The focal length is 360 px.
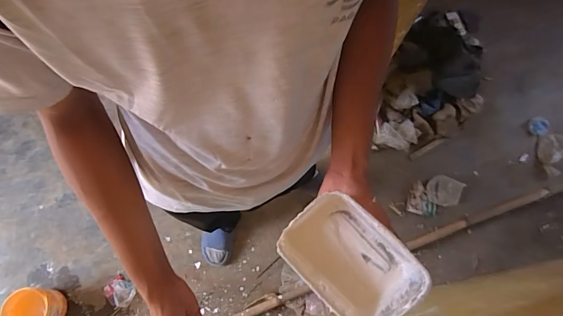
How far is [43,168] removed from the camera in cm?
136.1

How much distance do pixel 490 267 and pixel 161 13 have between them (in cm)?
151.1

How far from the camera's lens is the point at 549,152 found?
155.5 cm

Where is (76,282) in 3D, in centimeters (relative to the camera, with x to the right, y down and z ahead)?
(-75.9, 46.1, 128.4)

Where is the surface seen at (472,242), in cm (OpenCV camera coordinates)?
(75.1, 33.4, 147.2)

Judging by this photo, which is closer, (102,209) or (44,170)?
(102,209)

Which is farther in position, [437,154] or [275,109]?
[437,154]

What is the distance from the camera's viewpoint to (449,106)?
1515mm

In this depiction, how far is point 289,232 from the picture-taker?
0.49 meters

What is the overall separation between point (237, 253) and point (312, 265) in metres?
0.96

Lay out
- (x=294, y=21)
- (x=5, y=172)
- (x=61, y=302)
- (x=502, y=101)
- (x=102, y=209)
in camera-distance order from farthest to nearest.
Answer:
(x=502, y=101) > (x=5, y=172) > (x=61, y=302) > (x=102, y=209) > (x=294, y=21)

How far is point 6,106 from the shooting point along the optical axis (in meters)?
0.32

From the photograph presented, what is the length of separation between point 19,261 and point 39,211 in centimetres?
18.9

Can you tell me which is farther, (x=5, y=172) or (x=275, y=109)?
(x=5, y=172)

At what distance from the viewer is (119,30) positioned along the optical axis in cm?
23.4

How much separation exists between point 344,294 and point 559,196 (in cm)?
173.1

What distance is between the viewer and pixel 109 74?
0.28 metres

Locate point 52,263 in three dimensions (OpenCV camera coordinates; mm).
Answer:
(-857, 395, 1294)

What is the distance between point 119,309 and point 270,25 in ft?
4.42

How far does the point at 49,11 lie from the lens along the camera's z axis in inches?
8.33

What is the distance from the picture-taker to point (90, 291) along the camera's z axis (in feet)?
4.21

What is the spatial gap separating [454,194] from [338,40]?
1.34 m

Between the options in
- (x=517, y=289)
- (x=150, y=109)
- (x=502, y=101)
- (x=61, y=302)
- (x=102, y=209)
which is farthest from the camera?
(x=502, y=101)
